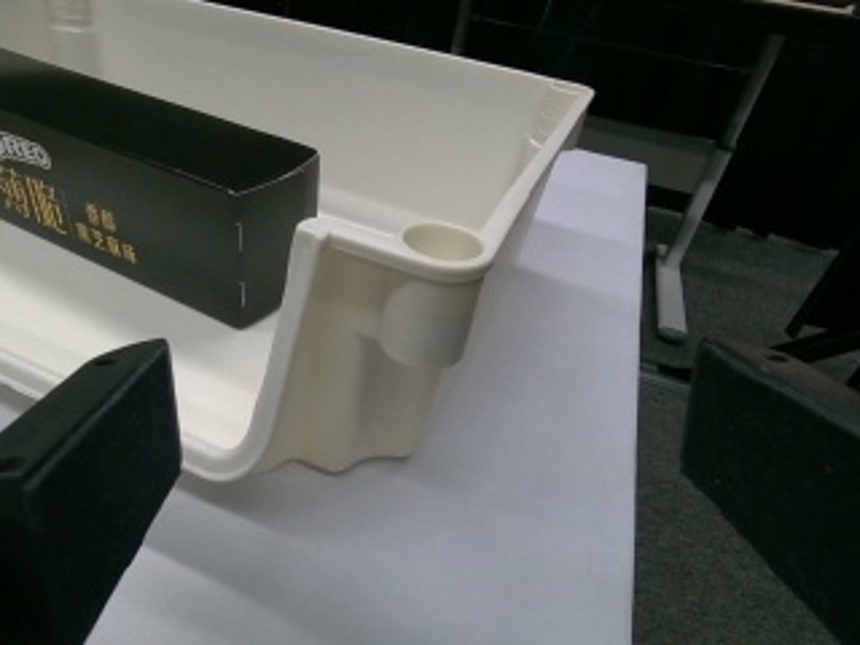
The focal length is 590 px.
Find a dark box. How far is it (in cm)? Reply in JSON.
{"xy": [154, 186], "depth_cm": 19.5}
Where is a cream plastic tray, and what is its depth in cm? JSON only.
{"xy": [439, 130], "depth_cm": 28.5}
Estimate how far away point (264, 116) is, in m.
0.317
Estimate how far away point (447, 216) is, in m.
0.301
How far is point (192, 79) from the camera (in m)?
0.322
